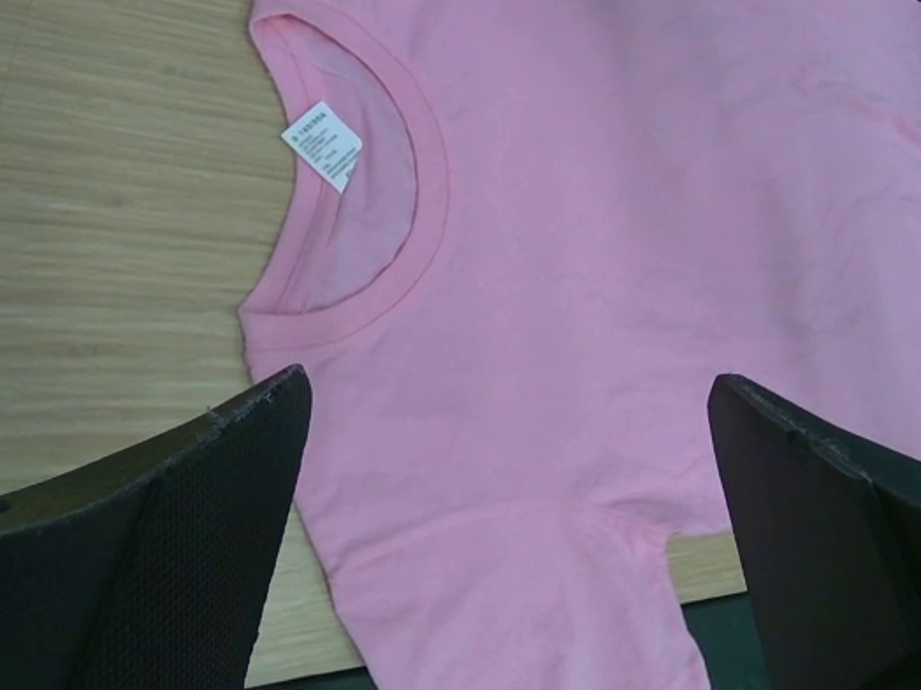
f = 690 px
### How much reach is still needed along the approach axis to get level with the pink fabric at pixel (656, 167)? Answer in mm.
291 millimeters

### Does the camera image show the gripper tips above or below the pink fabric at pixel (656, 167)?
below

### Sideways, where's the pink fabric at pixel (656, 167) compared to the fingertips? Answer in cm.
right 9.2 centimeters

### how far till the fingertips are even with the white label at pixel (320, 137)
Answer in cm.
21.6 centimeters

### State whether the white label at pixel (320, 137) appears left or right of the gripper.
left

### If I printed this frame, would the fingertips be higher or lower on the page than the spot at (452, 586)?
higher

